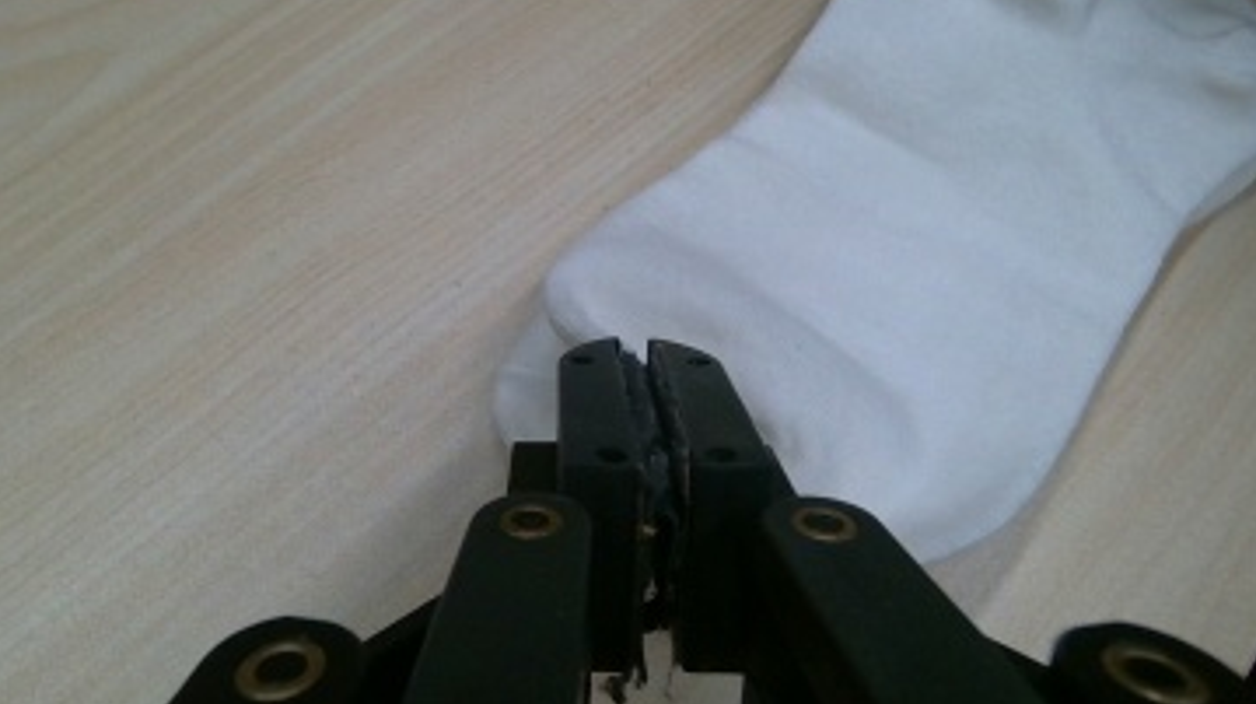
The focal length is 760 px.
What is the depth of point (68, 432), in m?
0.130
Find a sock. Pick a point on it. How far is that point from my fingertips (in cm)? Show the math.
Where the fingertips would meet: at (635, 418), depth ≈ 11.4 cm
Sock: at (897, 250), depth ≈ 13.7 cm
Forward = object depth − fingertip depth = 13.7 − 11.4 = 2.3 cm
Right of the fingertips ≈ 5.0 cm
Down from the fingertips ≈ -2.9 cm
Distance = √(forward² + right² + down²) = √(2.3² + 5.0² + (-2.9)²) = 6.2 cm
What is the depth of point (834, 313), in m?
0.129
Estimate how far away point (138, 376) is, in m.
0.135
